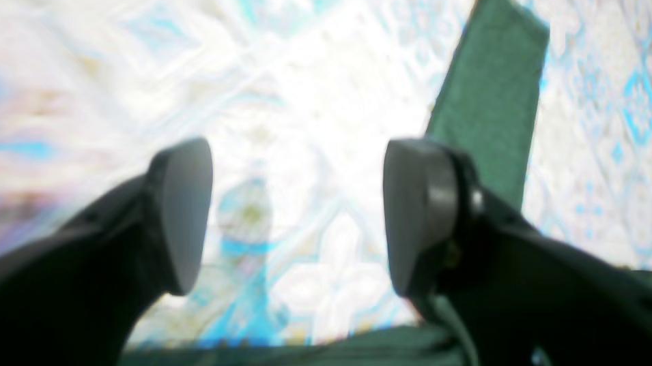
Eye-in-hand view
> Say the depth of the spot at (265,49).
roughly 8.5 in
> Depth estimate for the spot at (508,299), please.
roughly 2.9 in
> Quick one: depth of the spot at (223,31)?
roughly 8.0 in
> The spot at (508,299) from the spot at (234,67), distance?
roughly 7.1 in
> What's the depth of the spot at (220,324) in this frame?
roughly 7.7 in
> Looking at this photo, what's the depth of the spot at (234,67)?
roughly 8.1 in
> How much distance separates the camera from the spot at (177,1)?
roughly 7.5 in
